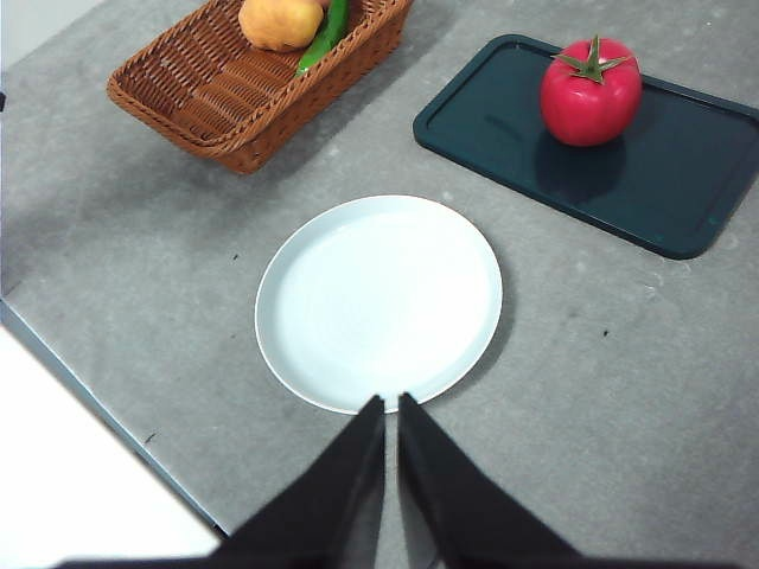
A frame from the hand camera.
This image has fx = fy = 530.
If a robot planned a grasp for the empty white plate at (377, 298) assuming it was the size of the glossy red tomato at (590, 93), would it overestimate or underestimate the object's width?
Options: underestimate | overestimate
underestimate
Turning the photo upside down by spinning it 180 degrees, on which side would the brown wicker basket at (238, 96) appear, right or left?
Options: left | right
right
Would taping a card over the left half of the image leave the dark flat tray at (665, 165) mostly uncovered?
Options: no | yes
yes
